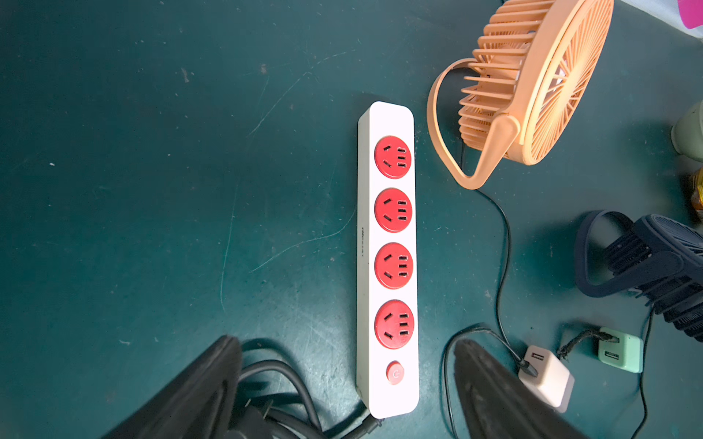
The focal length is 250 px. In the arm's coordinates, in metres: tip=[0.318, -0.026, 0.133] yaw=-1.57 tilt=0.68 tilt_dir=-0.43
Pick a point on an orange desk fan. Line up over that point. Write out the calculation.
Orange desk fan: at (540, 43)
Where the gripper would land: (303, 296)
Offset right in the picture ≈ 0.142 m
Offset up in the picture ≈ 0.167 m
Picture right, in the arm's axes = (cos(yaw), sin(yaw)) = (cos(-1.57), sin(-1.57)) = (0.001, -1.000)
Picture up, in the arm's axes = (-sin(yaw), cos(yaw)) = (1.000, 0.001)
Move = offset right × picture right + offset up × picture up = 0.142 × (0.001, -1.000) + 0.167 × (1.000, 0.001) = (0.167, -0.142) m
Target = tip + move = (0.318, -0.026) + (0.167, -0.142) = (0.485, -0.168) m
Distance to move = √(0.167² + (-0.142)²) = 0.219 m
Lined up before the move (within 0.02 m)? 0.219 ≥ 0.02, so no
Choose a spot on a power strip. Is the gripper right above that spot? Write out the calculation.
Power strip: at (386, 252)
Where the gripper would land: (303, 296)
Offset right in the picture ≈ 0.063 m
Offset up in the picture ≈ 0.035 m
Picture right, in the arm's axes = (cos(yaw), sin(yaw)) = (cos(-1.57), sin(-1.57)) = (0.001, -1.000)
Picture up, in the arm's axes = (-sin(yaw), cos(yaw)) = (1.000, 0.001)
Move = offset right × picture right + offset up × picture up = 0.063 × (0.001, -1.000) + 0.035 × (1.000, 0.001) = (0.035, -0.063) m
Target = tip + move = (0.318, -0.026) + (0.035, -0.063) = (0.353, -0.089) m
Distance to move = √(0.035² + (-0.063)²) = 0.072 m
Lined up (within 0.02 m)? 0.072 ≥ 0.02, so no
